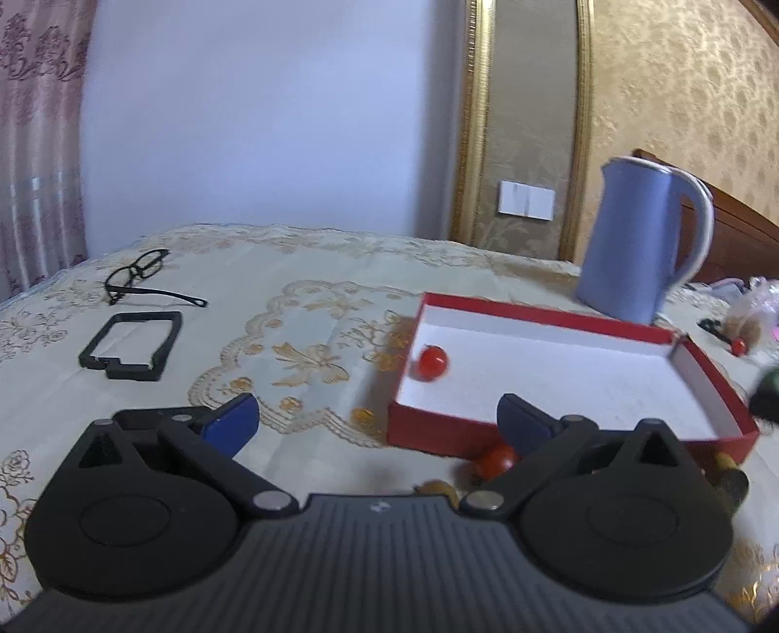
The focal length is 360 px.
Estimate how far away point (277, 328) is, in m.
0.34
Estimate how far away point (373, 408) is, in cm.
24.8
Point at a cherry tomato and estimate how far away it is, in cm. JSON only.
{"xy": [434, 361], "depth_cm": 27.1}
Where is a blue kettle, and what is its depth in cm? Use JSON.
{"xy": [628, 269], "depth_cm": 41.6}
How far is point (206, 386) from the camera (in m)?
0.25
